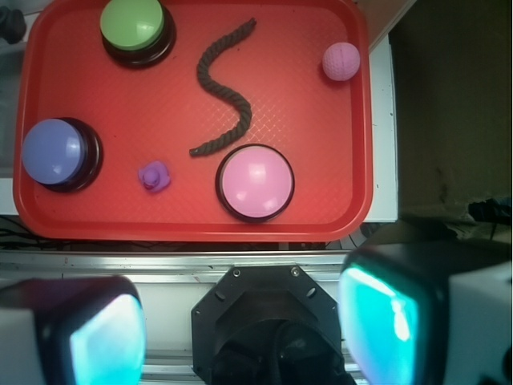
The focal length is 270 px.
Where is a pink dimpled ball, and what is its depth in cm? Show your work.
Position in the image: (342, 60)
Opposite edges: (341, 42), (341, 81)
Apparent size = 81 − 42 = 39 px
Real size ≈ 4.1 cm
Depth = focal length × real size / apparent size = 270 × 4.1 / 39 = 28.4 cm
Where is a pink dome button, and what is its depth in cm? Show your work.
Position in the image: (254, 181)
Opposite edges: (217, 183), (293, 183)
Apparent size = 293 − 217 = 76 px
Real size ≈ 7.8 cm
Depth = focal length × real size / apparent size = 270 × 7.8 / 76 = 27.7 cm
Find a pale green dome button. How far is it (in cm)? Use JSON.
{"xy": [135, 28], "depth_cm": 26.7}
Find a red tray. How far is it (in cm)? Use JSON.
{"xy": [71, 217], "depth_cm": 29.1}
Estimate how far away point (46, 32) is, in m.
0.297
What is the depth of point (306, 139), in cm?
30.1
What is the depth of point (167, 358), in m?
0.282
